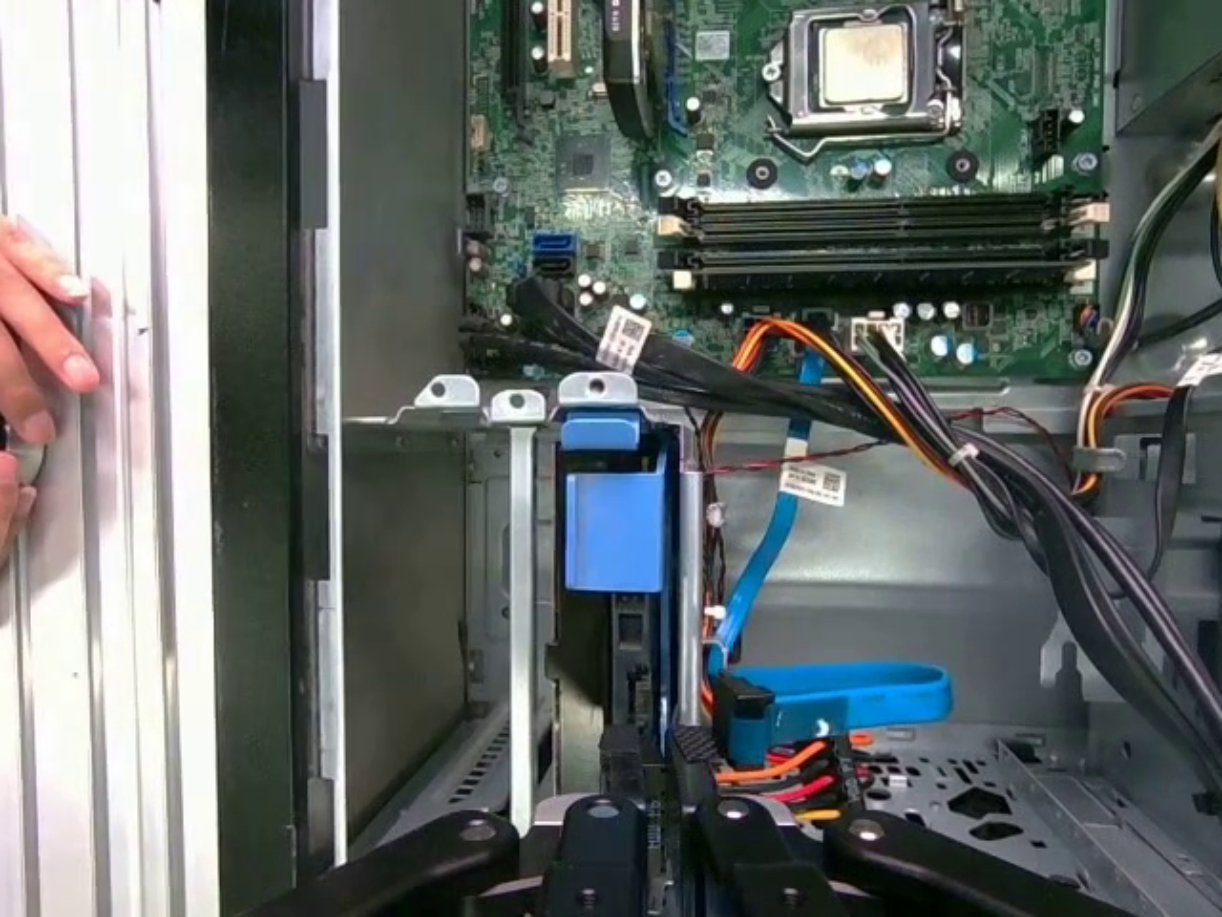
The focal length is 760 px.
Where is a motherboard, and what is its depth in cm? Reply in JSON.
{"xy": [837, 167], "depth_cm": 29.3}
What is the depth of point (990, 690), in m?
0.309
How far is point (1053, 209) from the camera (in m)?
0.274
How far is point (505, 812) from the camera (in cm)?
22.1
